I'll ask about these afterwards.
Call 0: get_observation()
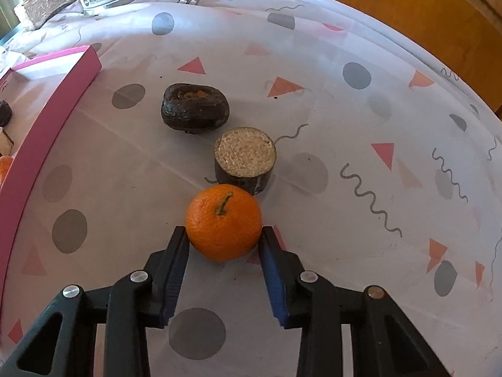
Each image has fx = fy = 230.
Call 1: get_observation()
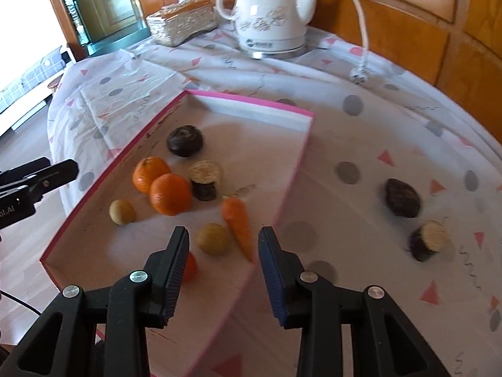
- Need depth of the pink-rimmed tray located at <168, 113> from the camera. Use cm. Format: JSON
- {"value_cm": 30.5}
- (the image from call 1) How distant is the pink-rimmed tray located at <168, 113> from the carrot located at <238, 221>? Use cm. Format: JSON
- {"value_cm": 18.7}
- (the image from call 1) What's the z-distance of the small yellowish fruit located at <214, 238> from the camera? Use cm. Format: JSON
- {"value_cm": 18.2}
